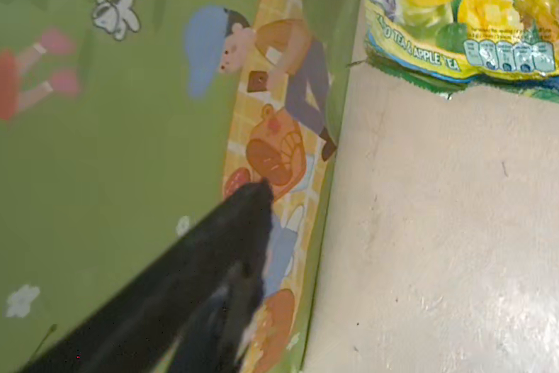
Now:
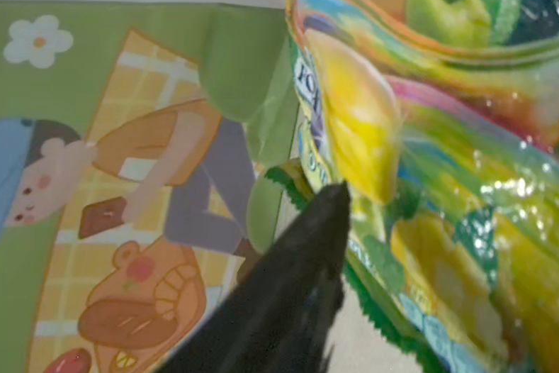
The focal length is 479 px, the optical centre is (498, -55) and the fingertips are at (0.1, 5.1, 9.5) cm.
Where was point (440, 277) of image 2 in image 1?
[487, 13]
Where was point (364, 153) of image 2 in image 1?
out of view
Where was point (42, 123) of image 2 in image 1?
[232, 12]
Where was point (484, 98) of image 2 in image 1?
out of view
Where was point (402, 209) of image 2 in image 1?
out of view
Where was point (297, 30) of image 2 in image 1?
out of view
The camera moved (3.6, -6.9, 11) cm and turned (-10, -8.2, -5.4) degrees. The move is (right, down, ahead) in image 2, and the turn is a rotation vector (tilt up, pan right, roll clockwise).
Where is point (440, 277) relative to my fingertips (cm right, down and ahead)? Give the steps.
In image 1: (487, 13)
Lens distortion: small
Corrected for the turn = (487, 13) rotated by (10, 8.2, 5.4) degrees = (553, -69)
Shift in y = -69 - 277 = -346 px
Pixels from centre = -69 - (-55) = -14 px
Depth = (focal length × move down - pixels from centre × move ahead) / shift = (479 × (-6.9) - (-14) × 11) / (-346) = (-3305.1 - (-154)) / (-346) = -3151.1 / (-346) = 9.1 cm
Right of the camera ≈ -1.1 cm
Down from the camera ≈ 5.9 cm
From the fingertips = (right, down, depth) - fingertips = (-1.1, 5.9, 9.1) - (0.1, 5.1, 9.5) = (-1.2, 0.8, -0.4) cm
Is that point where the fingertips would close? yes
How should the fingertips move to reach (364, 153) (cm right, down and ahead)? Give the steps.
In image 1: out of view, so can't triangulate
Depth ≈ 10.9 cm
Right of the camera ≈ -3.1 cm
Down from the camera ≈ 4.4 cm
From the fingertips = (right, down, depth) - fingertips = (-3.1, 4.4, 10.9) - (0.1, 5.1, 9.5) = (-3.2, -0.7, 1.4) cm
Is that point where the fingertips would close? maybe
